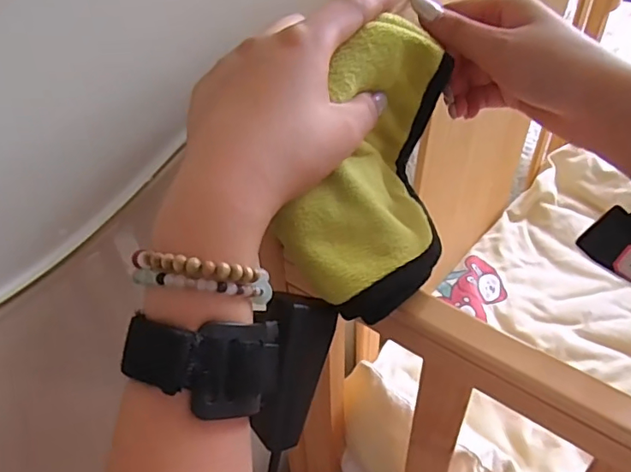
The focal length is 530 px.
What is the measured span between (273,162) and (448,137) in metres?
0.28

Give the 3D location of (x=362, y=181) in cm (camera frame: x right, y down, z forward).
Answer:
(2.3, -2.6, 25.7)

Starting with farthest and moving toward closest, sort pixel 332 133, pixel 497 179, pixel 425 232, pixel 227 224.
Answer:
pixel 497 179, pixel 425 232, pixel 332 133, pixel 227 224

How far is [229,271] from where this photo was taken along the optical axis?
7.79 inches

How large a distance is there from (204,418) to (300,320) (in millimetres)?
66

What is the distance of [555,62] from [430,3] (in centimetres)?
7.5

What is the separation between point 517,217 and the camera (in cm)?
72.2

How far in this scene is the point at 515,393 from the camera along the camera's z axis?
0.786 ft

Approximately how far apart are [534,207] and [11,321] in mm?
653

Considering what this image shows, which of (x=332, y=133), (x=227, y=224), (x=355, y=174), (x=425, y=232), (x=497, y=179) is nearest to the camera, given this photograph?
(x=227, y=224)

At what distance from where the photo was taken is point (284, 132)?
8.60 inches

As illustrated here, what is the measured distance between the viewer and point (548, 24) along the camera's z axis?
26.9cm

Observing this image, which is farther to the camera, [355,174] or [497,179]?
[497,179]

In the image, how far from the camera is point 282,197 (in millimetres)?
218

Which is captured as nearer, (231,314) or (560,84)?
(231,314)

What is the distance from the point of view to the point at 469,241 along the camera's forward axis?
2.183 ft

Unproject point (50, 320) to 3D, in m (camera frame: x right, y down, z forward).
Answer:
(-0.133, 0.043, 0.273)

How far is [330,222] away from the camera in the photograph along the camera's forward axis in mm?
248

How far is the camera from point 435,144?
43.4cm

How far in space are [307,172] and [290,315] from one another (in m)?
0.07

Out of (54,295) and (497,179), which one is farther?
(497,179)

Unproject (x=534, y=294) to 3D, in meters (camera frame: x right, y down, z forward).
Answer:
(0.270, 0.072, 0.635)

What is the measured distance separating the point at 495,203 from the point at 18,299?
1.899ft
